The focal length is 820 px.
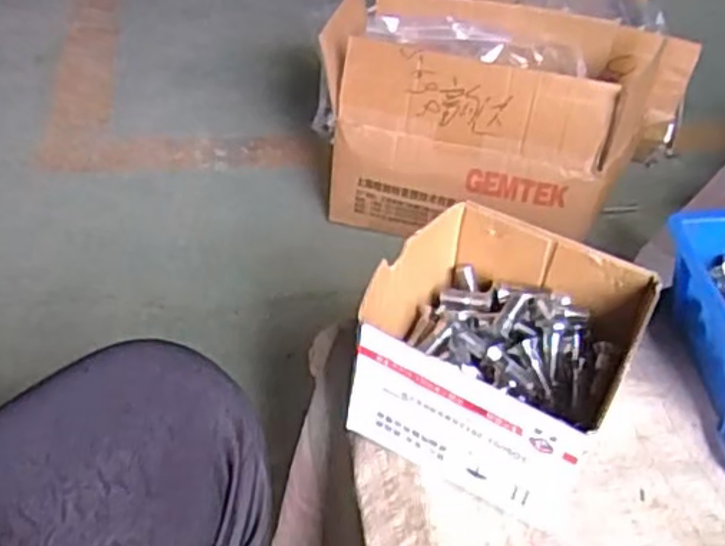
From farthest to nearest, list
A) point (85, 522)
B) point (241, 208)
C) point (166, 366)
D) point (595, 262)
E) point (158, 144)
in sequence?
point (158, 144) → point (241, 208) → point (595, 262) → point (166, 366) → point (85, 522)

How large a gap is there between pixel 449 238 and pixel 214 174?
2.694 ft

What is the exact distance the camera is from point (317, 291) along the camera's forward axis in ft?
3.446

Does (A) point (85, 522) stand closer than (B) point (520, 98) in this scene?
Yes

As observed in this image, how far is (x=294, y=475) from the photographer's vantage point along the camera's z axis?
62.3 centimetres

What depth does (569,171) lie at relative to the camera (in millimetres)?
1031

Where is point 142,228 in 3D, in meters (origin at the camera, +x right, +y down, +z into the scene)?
(-0.315, -0.064, 1.169)

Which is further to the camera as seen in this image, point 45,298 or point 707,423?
point 45,298

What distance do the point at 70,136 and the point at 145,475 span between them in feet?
3.627

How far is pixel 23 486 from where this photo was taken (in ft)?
1.157

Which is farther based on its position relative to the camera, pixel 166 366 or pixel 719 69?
pixel 719 69

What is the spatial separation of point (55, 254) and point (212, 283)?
8.51 inches

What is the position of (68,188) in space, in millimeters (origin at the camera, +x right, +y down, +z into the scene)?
(-441, -127, 1221)

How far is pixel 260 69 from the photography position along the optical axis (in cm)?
154.1

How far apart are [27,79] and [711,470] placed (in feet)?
4.552

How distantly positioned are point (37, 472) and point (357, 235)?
814 mm

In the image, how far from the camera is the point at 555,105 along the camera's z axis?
1007 millimetres

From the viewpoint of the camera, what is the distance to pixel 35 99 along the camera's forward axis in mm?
1434

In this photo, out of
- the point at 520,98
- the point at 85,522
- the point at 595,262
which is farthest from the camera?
the point at 520,98

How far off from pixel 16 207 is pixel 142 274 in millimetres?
237

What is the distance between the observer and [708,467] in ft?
1.604

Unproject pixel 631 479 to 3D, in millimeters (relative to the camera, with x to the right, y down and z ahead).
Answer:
(154, 118, 474)

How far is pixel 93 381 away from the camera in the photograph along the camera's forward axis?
385 millimetres
